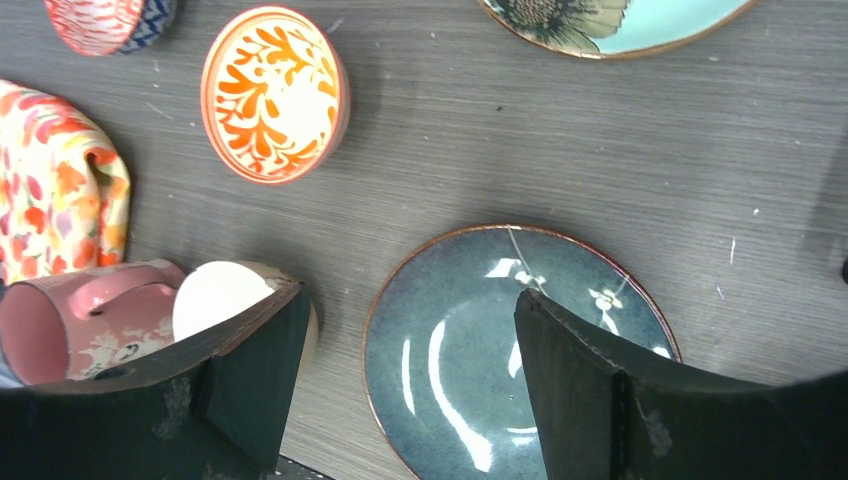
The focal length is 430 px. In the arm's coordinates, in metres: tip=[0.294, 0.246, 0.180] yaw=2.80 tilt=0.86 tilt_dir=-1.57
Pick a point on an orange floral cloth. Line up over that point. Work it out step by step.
Orange floral cloth: pixel (63, 170)
Going straight down, the gripper lands at: (495, 255)
Offset right in the image ≈ -0.375 m
Offset up in the image ≈ 0.066 m
Image right, in the arm's axes = (cos(yaw), sin(yaw)) = (cos(2.80), sin(2.80)) = (-0.942, 0.335)
Image up, in the arm's axes = (-sin(yaw), cos(yaw)) = (-0.335, -0.942)
Move = offset right × image right + offset up × image up = -0.375 × (-0.942, 0.335) + 0.066 × (-0.335, -0.942) = (0.331, -0.188) m
New position = tip + move = (0.294, 0.246) + (0.331, -0.188) = (0.625, 0.058) m
Distance to move = √(0.331² + (-0.188)²) = 0.381 m
Already lined up (within 0.02 m)? 0.381 ≥ 0.02, so no
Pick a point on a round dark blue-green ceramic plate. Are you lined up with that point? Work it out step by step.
Round dark blue-green ceramic plate: pixel (446, 385)
Going straight down, the gripper lands at: (495, 255)
Offset right in the image ≈ -0.040 m
Offset up in the image ≈ -0.102 m
Image right, in the arm's axes = (cos(yaw), sin(yaw)) = (cos(2.80), sin(2.80)) = (-0.942, 0.335)
Image up, in the arm's axes = (-sin(yaw), cos(yaw)) = (-0.335, -0.942)
Move = offset right × image right + offset up × image up = -0.040 × (-0.942, 0.335) + (-0.102) × (-0.335, -0.942) = (0.072, 0.083) m
New position = tip + move = (0.294, 0.246) + (0.072, 0.083) = (0.366, 0.329) m
Distance to move = √(0.072² + 0.083²) = 0.110 m
Lined up (within 0.02 m)? 0.110 ≥ 0.02, so no
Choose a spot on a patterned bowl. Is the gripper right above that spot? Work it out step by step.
Patterned bowl: pixel (104, 27)
Going straight down, the gripper lands at: (495, 255)
Offset right in the image ≈ -0.301 m
Offset up in the image ≈ 0.174 m
Image right, in the arm's axes = (cos(yaw), sin(yaw)) = (cos(2.80), sin(2.80)) = (-0.942, 0.335)
Image up, in the arm's axes = (-sin(yaw), cos(yaw)) = (-0.335, -0.942)
Move = offset right × image right + offset up × image up = -0.301 × (-0.942, 0.335) + 0.174 × (-0.335, -0.942) = (0.225, -0.265) m
New position = tip + move = (0.294, 0.246) + (0.225, -0.265) = (0.519, -0.019) m
Distance to move = √(0.225² + (-0.265)²) = 0.348 m
Lined up (within 0.02 m)? 0.348 ≥ 0.02, so no
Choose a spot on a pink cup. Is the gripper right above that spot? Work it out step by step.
Pink cup: pixel (83, 319)
Going straight down, the gripper lands at: (495, 255)
Offset right in the image ≈ -0.282 m
Offset up in the image ≈ -0.048 m
Image right, in the arm's axes = (cos(yaw), sin(yaw)) = (cos(2.80), sin(2.80)) = (-0.942, 0.335)
Image up, in the arm's axes = (-sin(yaw), cos(yaw)) = (-0.335, -0.942)
Move = offset right × image right + offset up × image up = -0.282 × (-0.942, 0.335) + (-0.048) × (-0.335, -0.942) = (0.282, -0.049) m
New position = tip + move = (0.294, 0.246) + (0.282, -0.049) = (0.576, 0.197) m
Distance to move = √(0.282² + (-0.049)²) = 0.286 m
Lined up (within 0.02 m)? 0.286 ≥ 0.02, so no
